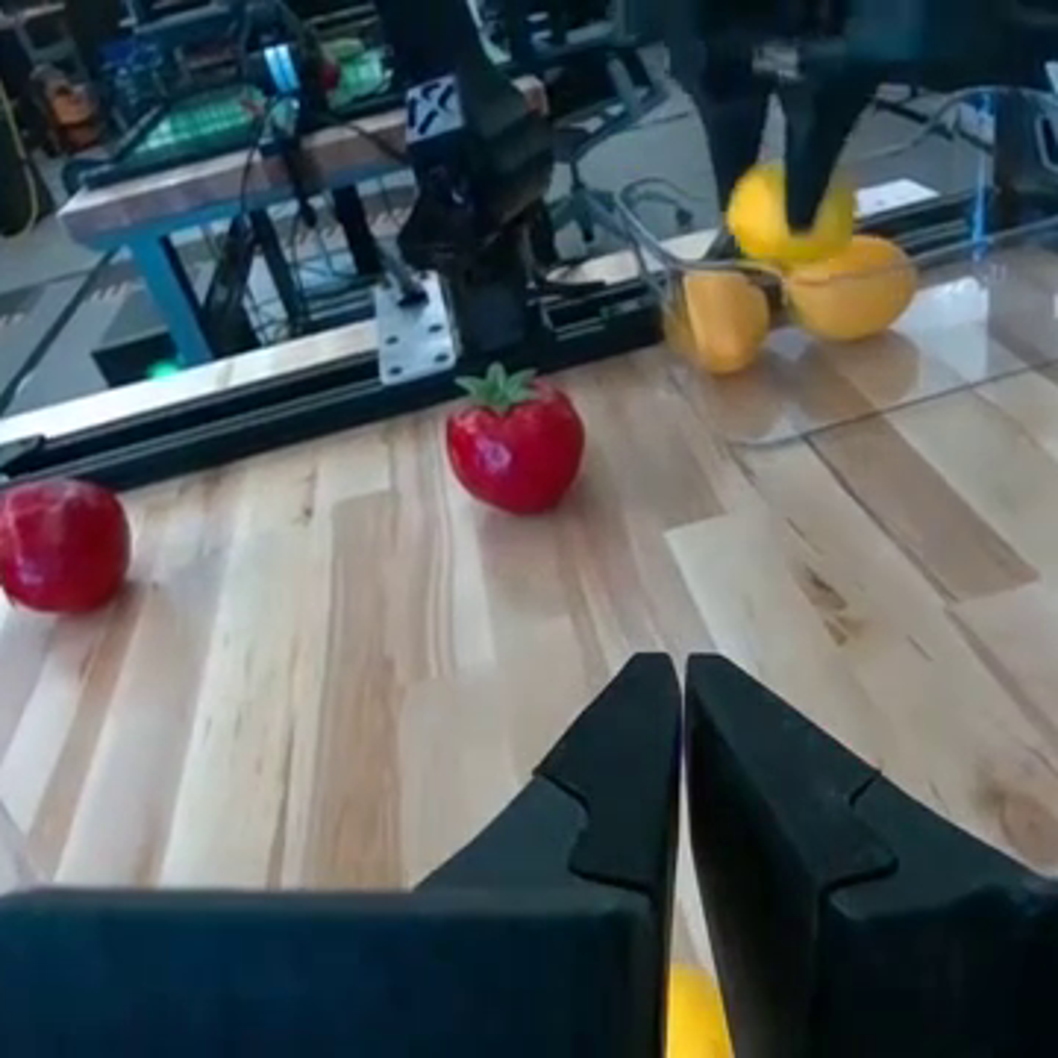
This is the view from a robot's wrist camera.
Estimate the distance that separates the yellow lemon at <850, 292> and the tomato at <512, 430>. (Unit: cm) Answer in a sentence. Measured point to point, the yellow lemon at <850, 292> and the tomato at <512, 430> are 21.3 cm apart.
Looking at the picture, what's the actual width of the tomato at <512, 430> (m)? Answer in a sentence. A grasp on the tomato at <512, 430> requires a jaw opening of about 0.066 m.
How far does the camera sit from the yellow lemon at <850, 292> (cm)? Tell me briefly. The yellow lemon at <850, 292> sits 52.9 cm from the camera.
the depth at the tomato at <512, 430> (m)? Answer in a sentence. The z-distance from the camera to the tomato at <512, 430> is 0.457 m.
